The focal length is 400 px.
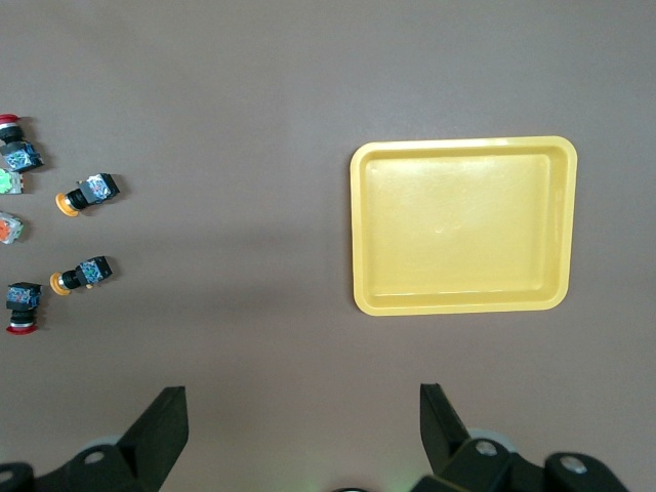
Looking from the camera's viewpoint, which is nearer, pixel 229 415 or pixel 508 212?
pixel 508 212

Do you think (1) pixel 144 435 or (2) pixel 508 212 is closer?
(1) pixel 144 435

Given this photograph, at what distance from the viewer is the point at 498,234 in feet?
2.039

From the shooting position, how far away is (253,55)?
1.889 ft

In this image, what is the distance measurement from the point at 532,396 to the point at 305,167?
539 mm

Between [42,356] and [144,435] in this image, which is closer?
[144,435]

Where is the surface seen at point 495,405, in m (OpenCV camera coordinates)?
(0.283, 0.270, 0.674)

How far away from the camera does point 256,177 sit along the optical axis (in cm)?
60.8

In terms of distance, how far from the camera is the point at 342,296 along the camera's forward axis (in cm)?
64.1

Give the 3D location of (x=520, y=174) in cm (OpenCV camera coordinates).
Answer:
(29.1, -11.2, 60.4)

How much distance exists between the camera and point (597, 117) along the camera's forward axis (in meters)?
0.587

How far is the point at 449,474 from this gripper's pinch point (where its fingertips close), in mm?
81

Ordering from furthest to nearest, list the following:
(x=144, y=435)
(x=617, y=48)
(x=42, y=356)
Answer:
(x=42, y=356)
(x=617, y=48)
(x=144, y=435)

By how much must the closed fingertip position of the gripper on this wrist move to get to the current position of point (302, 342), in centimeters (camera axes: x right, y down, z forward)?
(-3.5, 9.8, 49.2)

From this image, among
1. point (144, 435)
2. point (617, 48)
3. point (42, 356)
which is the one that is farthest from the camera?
point (42, 356)

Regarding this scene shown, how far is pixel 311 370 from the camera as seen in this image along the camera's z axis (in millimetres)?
665

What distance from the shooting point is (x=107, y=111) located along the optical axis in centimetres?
59.2

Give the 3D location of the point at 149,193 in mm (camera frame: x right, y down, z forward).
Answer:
(-282, -85, 614)

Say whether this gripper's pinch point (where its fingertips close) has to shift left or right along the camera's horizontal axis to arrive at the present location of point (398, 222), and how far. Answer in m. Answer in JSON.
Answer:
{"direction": "right", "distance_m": 0.116}

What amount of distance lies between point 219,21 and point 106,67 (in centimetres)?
18.3

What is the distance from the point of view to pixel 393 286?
0.638 m

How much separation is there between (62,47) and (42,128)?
0.123m

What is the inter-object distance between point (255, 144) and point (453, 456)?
0.555 meters

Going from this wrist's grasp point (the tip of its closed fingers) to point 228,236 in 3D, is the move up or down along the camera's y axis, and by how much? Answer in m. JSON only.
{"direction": "up", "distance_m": 0.078}

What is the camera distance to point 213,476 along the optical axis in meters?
0.703

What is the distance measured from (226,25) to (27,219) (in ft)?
1.426

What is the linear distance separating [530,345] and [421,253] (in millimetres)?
244
